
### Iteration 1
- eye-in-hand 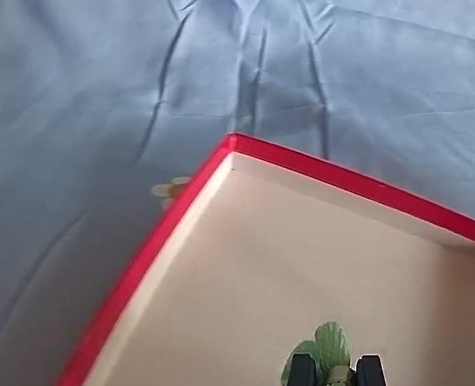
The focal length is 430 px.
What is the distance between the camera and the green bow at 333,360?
About 0.111 metres.
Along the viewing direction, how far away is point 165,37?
About 0.371 metres.
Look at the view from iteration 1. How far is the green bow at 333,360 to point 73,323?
About 0.129 metres.

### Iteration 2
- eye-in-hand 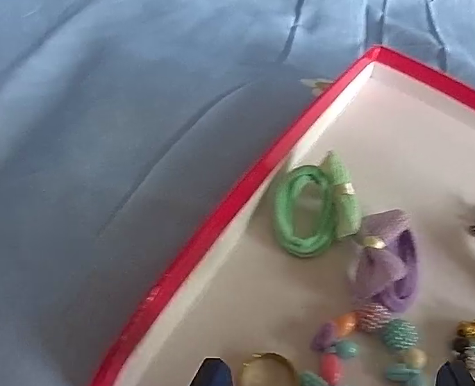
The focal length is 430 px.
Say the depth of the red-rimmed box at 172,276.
About 0.151 metres.
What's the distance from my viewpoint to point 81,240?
About 0.187 metres.
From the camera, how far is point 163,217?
About 0.194 metres.
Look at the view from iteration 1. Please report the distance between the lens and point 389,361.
About 0.188 metres.
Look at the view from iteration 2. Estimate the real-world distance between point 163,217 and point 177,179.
About 0.025 metres.

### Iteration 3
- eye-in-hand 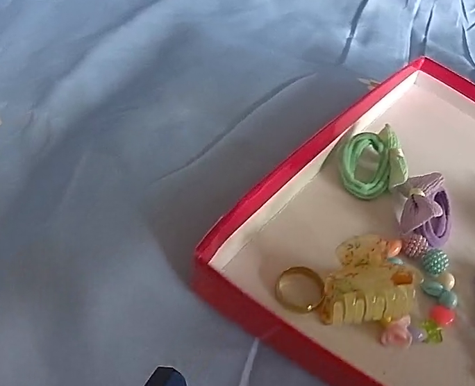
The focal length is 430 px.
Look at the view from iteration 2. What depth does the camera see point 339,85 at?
About 0.246 metres.

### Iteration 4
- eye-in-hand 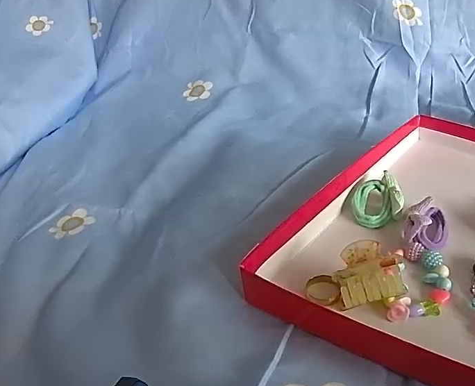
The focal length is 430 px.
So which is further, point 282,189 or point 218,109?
Point 218,109.
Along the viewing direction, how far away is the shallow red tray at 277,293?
About 0.225 metres.
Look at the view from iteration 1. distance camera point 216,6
About 0.374 metres.
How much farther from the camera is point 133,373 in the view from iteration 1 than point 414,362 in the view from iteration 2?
0.023 metres.
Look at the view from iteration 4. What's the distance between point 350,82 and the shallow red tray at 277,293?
About 0.416 metres.
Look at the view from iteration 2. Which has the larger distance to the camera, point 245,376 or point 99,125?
Point 99,125.
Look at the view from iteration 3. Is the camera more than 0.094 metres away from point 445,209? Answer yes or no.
Yes.
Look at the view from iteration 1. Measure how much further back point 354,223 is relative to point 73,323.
About 0.067 metres.
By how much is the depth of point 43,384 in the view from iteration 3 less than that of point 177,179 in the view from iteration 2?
0.068 metres.
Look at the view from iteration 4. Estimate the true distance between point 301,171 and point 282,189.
About 0.033 metres.
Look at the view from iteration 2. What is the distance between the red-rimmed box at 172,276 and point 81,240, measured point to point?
About 0.061 metres.
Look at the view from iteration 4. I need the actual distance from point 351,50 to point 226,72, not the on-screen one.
About 0.188 metres.
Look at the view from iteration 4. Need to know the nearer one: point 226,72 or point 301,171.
Point 301,171.
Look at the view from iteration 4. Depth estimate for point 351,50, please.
About 0.571 metres.
